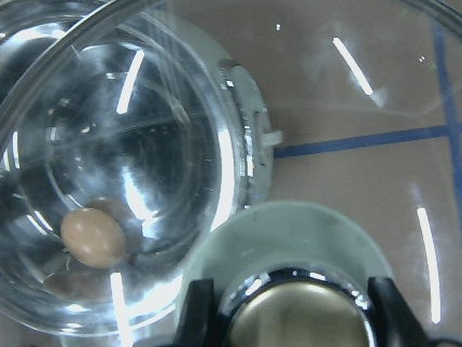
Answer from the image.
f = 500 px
Q: Please tell me the depth of the lid near [419, 134] as seen from the camera.
A: 43.4 cm, roughly.
Q: how far ahead of the gripper tips is the egg near [94, 238] along its axis
A: Roughly 19.6 cm.
Q: Need the left-right offset of the egg near [94, 238] wrt the fingertips.
A: 12.7 cm to the left, roughly.
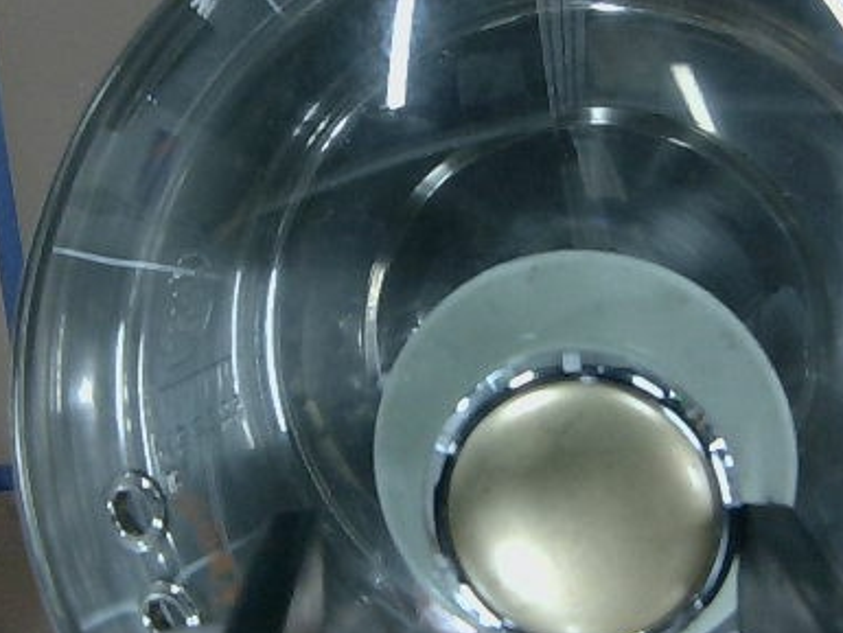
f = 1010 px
Q: Please tell me the depth of the lid near [596, 47] as seen from the camera.
A: 22.3 cm, roughly.
Q: Need the left-right offset of the lid near [596, 47] wrt the fingertips.
A: 2.1 cm to the right, roughly.
